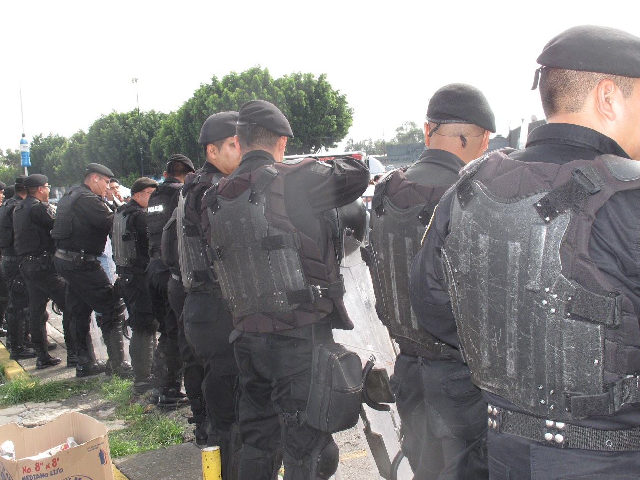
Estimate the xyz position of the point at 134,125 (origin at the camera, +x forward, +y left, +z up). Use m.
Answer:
(59.64, 16.95, 10.49)

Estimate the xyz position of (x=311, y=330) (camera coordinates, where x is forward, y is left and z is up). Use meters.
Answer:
(2.92, 0.04, -0.41)

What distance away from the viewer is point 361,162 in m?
2.88

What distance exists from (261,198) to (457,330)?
47.6 inches

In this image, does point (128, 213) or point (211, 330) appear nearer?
point (211, 330)

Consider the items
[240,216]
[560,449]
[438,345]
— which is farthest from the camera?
[240,216]

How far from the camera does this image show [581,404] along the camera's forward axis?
158 cm

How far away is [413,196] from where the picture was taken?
8.60 feet

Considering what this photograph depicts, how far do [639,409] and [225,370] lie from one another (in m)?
2.30

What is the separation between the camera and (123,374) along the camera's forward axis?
258 inches

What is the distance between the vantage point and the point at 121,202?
724 cm

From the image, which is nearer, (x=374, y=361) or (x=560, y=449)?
(x=560, y=449)

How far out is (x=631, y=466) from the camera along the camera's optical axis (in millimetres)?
1587

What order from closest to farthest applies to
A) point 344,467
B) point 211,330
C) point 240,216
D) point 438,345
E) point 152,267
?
point 438,345 < point 240,216 < point 211,330 < point 344,467 < point 152,267

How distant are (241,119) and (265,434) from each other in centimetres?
151

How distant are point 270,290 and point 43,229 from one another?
5.13 m

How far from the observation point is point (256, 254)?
9.61ft

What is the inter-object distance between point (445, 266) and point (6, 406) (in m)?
5.32

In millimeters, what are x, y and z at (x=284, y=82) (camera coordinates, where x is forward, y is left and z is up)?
(44991, 2434, 10733)

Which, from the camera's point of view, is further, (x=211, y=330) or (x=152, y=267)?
(x=152, y=267)

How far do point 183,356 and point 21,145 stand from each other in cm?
1332

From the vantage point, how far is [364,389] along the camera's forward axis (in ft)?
9.48

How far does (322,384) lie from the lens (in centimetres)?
267
